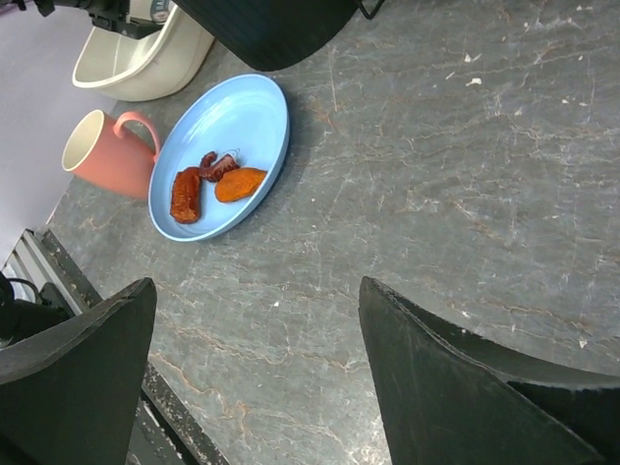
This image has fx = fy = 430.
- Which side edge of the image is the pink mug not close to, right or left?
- right
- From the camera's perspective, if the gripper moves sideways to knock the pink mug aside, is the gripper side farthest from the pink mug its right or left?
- right
